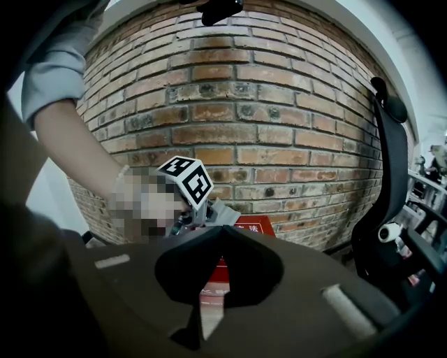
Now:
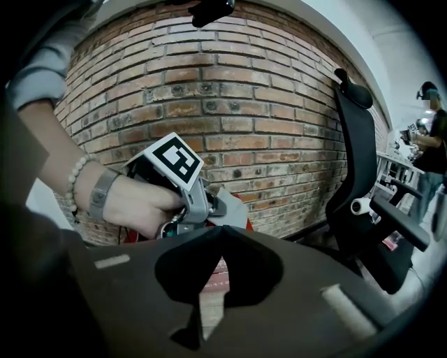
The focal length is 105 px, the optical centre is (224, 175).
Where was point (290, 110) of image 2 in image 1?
[331, 121]
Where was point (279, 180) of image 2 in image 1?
[313, 201]
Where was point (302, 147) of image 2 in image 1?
[339, 165]
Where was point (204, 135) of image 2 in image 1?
[236, 145]
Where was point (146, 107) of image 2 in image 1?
[168, 107]
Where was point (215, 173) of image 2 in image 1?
[244, 190]
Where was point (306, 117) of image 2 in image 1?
[346, 131]
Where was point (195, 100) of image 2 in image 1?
[228, 102]
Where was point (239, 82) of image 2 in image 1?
[279, 84]
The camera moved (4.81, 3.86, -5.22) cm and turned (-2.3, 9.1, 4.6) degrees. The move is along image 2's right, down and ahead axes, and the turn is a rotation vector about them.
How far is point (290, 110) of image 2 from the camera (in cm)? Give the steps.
In image 1: (331, 121)
Lens distortion: too large to triangulate
Estimated depth ≈ 34.3 cm
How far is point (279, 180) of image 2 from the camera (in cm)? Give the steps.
In image 1: (313, 201)
Lens distortion: too large to triangulate
Estimated depth ≈ 45.0 cm
